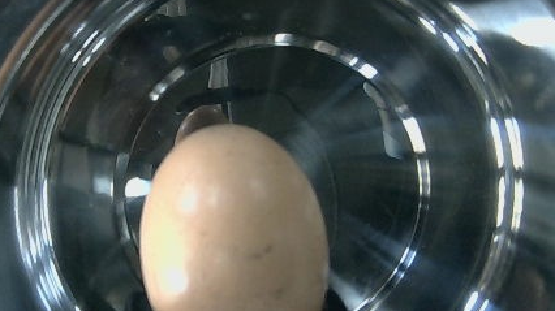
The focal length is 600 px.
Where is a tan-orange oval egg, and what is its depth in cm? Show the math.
Location: (232, 237)
Endpoints: (141, 253), (327, 253)
Span in pixels = 327 - 141 = 186 px
True span ≈ 4.3 cm
Depth = focal length · true span / span in pixels = 600 · 4.3 / 186 = 13.9 cm
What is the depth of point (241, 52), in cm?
25.3
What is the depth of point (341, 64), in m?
0.26
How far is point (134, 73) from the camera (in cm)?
23.8
